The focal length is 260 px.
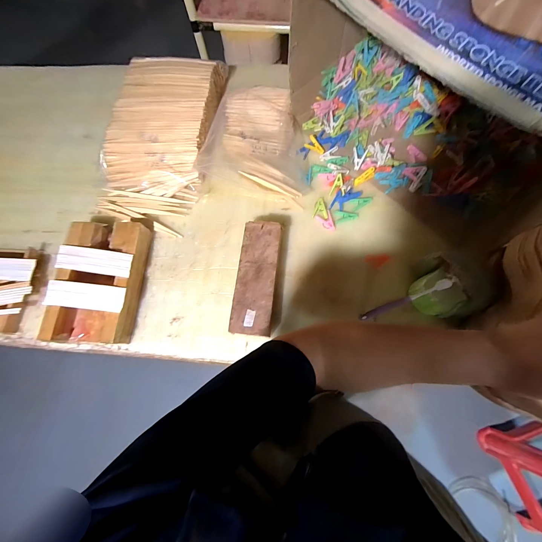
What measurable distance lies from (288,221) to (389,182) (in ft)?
0.893

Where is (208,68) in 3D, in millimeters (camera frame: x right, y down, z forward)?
(-162, -527, 685)

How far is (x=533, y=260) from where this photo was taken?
0.418 meters

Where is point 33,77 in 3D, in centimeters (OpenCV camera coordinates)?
(-68.6, -55.8, 76.1)

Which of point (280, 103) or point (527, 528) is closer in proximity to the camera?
point (280, 103)

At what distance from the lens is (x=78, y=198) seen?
65.6 cm

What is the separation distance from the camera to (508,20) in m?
0.383

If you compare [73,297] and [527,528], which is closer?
[73,297]

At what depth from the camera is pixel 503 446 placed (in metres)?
1.079

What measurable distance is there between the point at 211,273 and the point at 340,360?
0.413 m

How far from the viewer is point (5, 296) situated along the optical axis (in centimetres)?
71.3

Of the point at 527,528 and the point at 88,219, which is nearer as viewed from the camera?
the point at 88,219

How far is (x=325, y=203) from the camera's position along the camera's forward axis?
0.653 metres

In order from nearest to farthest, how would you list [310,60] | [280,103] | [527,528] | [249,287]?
[249,287]
[310,60]
[280,103]
[527,528]

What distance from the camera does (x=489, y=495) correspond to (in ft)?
3.670

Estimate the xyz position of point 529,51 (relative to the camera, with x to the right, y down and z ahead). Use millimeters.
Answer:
(371, -315, 378)

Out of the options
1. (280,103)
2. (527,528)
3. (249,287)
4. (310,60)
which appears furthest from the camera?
(527,528)

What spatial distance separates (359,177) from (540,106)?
0.338 m

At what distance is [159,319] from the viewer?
59.6cm

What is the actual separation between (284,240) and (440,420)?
4.046 ft

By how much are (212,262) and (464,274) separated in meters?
0.520

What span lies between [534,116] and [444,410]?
4.302 ft

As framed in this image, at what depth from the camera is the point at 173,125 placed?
0.646 m
